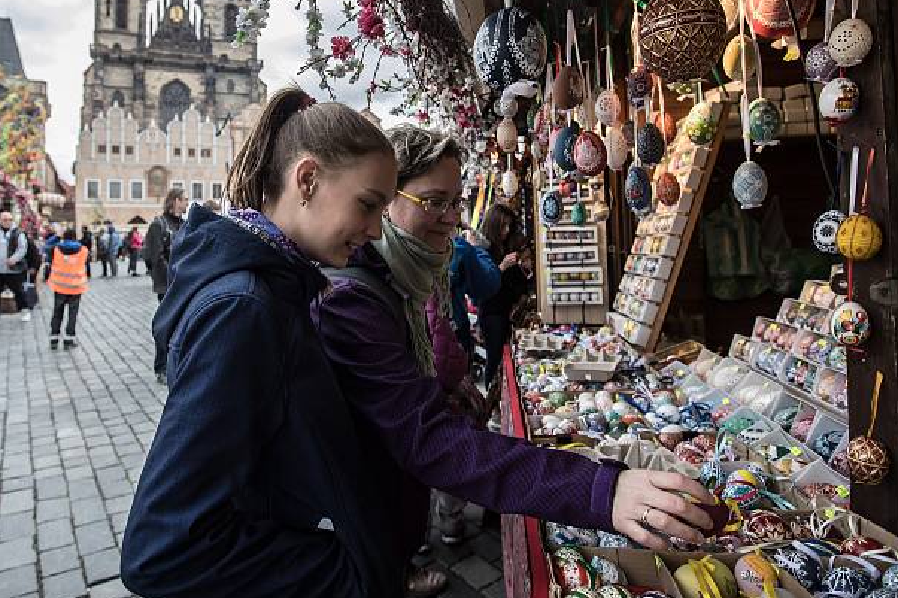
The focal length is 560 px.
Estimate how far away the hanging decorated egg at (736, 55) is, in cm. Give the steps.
Edges: (739, 35), (739, 80)
Real span ≈ 17.3 cm
Span in the image = 80 - 35 = 45 px
Distance from the camera = focal length · real span / span in the image = 560 · 17.3 / 45 = 215.3 cm
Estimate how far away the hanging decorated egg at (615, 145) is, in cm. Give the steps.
Edges: (612, 126), (620, 170)
Real span ≈ 22.9 cm
Span in the image = √((620 - 612)² + (170 - 126)²) = 45 px
Distance from the camera = focal length · real span / span in the image = 560 · 22.9 / 45 = 285.0 cm
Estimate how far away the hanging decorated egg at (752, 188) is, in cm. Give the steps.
Edges: (750, 160), (750, 209)
Real span ≈ 18.1 cm
Span in the image = 209 - 160 = 49 px
Distance from the camera = focal length · real span / span in the image = 560 · 18.1 / 49 = 206.9 cm
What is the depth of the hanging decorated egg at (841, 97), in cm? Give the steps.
Edges: (838, 76), (838, 123)
Real span ≈ 9.7 cm
Span in the image = 123 - 76 = 47 px
Distance from the camera = focal length · real span / span in the image = 560 · 9.7 / 47 = 115.6 cm
